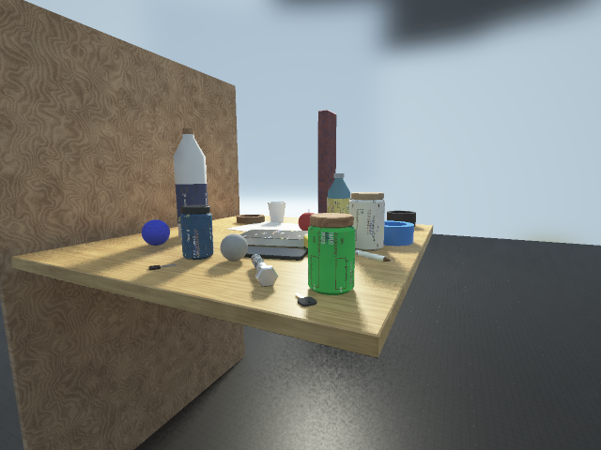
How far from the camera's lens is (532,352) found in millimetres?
1628

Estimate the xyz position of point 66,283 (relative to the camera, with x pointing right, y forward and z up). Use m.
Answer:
(-0.628, 0.843, -0.157)

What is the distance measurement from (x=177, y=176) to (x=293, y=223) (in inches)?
17.82

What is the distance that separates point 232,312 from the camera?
1.428 feet

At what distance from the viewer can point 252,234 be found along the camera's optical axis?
833mm

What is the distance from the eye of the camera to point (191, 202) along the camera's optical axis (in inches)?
35.00

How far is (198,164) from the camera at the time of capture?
34.93 inches

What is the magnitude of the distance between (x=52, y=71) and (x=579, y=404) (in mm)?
2114

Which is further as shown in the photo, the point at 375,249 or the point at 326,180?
the point at 326,180

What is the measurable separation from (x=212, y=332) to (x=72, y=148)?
2.942 ft

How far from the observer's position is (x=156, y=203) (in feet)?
3.547

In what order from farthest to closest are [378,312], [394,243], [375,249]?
[394,243] > [375,249] > [378,312]

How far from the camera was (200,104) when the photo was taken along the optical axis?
1235 mm

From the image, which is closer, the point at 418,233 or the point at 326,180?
the point at 418,233

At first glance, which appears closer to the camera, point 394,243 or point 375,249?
point 375,249

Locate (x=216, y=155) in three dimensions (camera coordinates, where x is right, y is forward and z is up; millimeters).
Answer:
(-357, 1334, 297)

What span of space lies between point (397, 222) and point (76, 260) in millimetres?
775

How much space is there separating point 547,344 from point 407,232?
1.546 metres

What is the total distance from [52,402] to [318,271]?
87.6 cm

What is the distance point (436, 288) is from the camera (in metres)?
2.575

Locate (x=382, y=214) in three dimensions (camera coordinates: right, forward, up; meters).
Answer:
(0.191, 0.729, 0.025)

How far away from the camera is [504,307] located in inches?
86.58

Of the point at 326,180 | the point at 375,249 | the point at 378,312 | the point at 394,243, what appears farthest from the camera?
the point at 326,180
